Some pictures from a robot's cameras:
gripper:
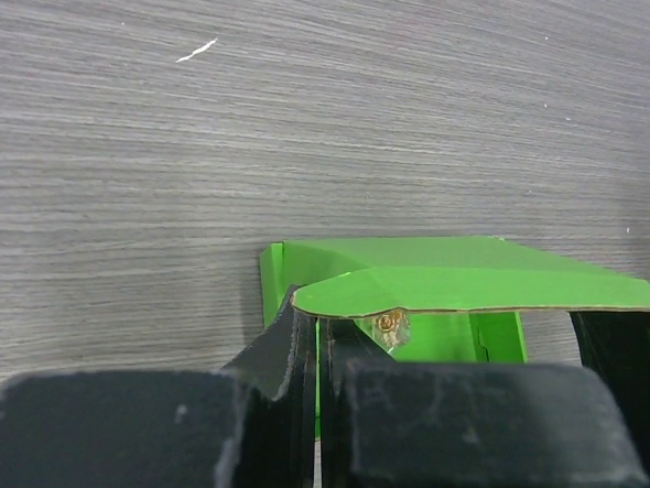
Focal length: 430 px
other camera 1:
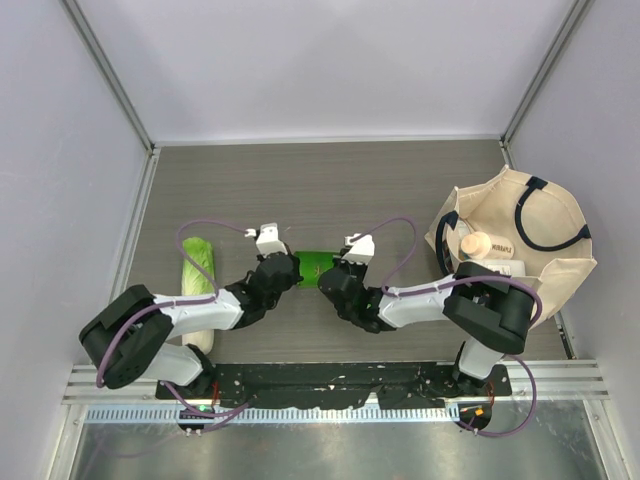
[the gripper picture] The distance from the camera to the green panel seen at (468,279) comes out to 12.0 cm.
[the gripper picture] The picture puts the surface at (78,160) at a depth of 18.5 cm.
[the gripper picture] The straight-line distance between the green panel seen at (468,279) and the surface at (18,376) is 16.6 cm.
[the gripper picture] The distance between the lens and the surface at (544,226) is 27.8 cm.
